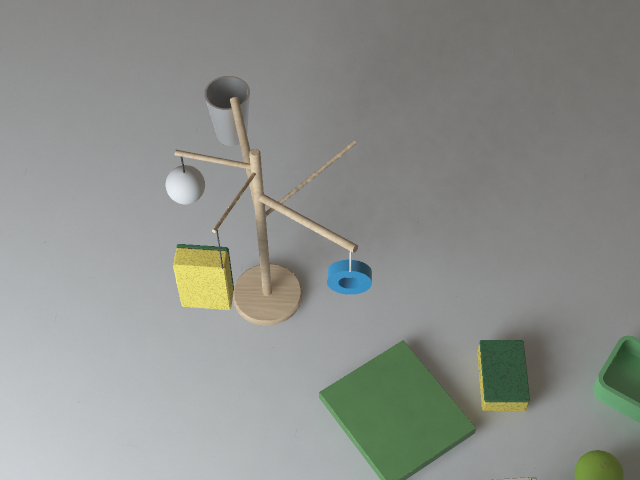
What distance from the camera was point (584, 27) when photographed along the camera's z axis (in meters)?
2.17

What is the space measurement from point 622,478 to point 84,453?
80.4 cm

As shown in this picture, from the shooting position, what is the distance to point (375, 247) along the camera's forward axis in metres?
1.88

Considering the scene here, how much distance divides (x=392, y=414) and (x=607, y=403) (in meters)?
0.34

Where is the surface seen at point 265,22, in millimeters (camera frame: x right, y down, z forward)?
(-109, -434, 2185)

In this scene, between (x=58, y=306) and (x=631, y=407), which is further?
(x=58, y=306)

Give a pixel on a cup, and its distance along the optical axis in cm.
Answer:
(221, 101), 173.1 cm

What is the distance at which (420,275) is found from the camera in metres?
1.85

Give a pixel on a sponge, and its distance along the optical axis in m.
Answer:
(203, 276), 1.553 m

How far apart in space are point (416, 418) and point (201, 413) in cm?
33.4

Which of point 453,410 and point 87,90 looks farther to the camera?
point 87,90

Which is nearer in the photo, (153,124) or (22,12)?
(153,124)

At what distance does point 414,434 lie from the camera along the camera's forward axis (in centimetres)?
166.2

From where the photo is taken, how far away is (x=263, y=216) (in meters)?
1.62

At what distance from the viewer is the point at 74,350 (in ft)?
5.81

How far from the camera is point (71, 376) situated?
1745 millimetres

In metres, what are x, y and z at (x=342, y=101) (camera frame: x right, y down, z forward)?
(0.042, -0.261, 2.066)

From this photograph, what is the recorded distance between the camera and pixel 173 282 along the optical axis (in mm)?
1843

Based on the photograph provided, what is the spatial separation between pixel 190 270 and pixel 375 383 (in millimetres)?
366
